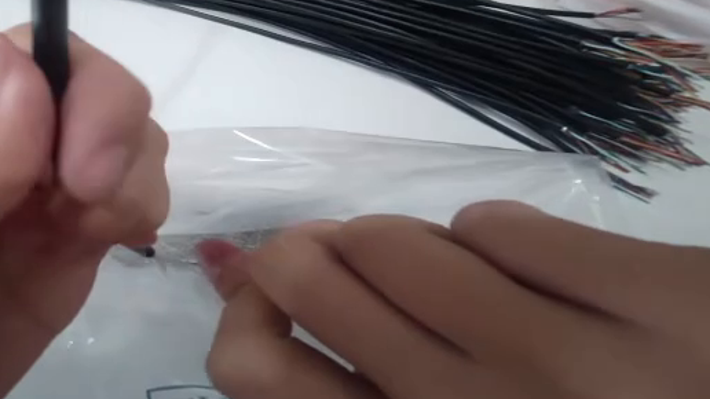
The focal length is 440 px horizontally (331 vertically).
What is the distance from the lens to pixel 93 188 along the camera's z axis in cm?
5.6

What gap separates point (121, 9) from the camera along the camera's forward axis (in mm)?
273

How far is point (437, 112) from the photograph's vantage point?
33.3cm

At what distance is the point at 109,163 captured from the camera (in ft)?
0.184

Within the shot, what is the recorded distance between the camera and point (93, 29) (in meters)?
0.259

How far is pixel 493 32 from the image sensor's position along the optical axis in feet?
1.087

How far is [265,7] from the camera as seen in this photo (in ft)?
0.991

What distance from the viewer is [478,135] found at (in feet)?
1.113
